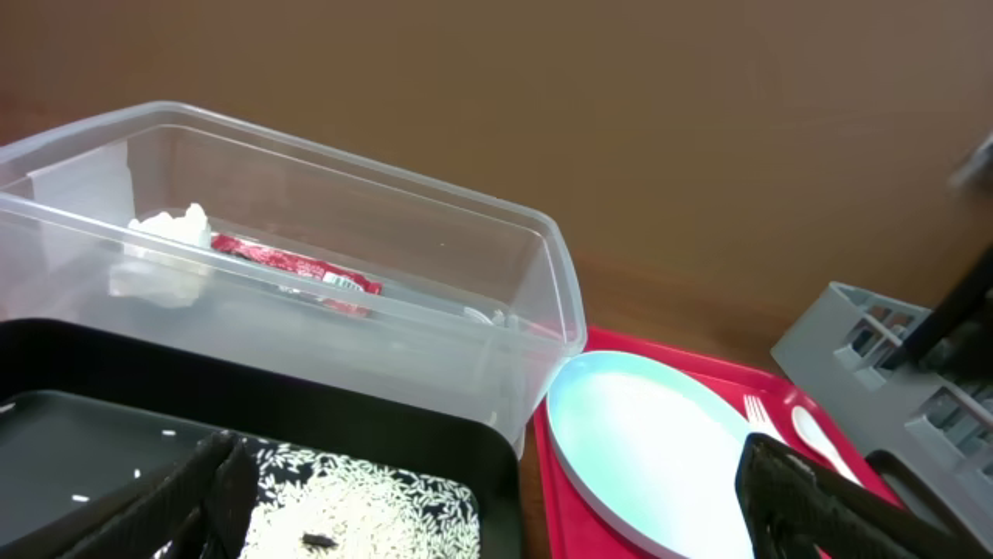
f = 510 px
- Going 40 centimetres along the direction the fingers point: short of the plate at x=650, y=451 still?
(a) Yes
(b) No
- b
- Going 6 centimetres along the direction the fingers point: short of the black bin at x=311, y=401 still?
(a) Yes
(b) No
- a
- Looking at the image, how far left or right of the fingertips is the plate at x=650, y=451?
(a) 11 centimetres to the left
(b) 11 centimetres to the right
- b
- How far laterally do the gripper fingers have to travel to be aligned with the black bin at x=311, y=401?
(a) 10 centimetres to the right
(b) 10 centimetres to the left
- b
